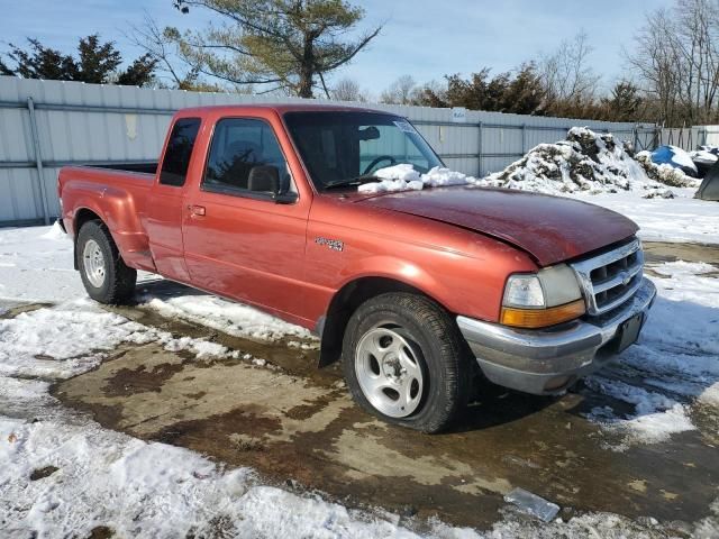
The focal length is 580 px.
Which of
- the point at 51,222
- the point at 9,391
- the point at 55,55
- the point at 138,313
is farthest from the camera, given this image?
the point at 55,55

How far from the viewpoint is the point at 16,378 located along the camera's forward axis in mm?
4086

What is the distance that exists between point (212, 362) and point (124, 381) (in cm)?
64

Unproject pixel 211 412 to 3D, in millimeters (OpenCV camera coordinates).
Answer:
(-933, 905, 3643)

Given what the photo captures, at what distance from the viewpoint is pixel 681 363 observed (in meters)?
4.33

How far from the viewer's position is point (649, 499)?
279 centimetres

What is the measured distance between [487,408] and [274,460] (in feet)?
4.73

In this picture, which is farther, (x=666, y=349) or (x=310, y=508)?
(x=666, y=349)

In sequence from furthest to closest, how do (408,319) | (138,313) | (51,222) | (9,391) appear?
(51,222)
(138,313)
(9,391)
(408,319)

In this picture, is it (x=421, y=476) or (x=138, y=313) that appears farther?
(x=138, y=313)

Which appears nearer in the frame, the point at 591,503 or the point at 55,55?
the point at 591,503

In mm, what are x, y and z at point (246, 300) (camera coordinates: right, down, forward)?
(-841, 230, 4297)

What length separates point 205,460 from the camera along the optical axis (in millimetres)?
3059

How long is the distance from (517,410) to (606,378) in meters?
0.86

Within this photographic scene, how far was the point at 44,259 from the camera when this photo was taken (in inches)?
313

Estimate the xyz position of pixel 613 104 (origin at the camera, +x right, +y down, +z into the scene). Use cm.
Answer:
(1639, -1060, 3716)

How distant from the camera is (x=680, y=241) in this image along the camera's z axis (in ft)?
30.1

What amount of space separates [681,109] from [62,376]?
48.9 meters

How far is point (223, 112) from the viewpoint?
4477 millimetres

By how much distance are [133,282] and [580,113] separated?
32.9 m

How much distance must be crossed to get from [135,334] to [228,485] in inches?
103

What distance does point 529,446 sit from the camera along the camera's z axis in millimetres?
3291

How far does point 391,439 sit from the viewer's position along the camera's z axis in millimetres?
3324
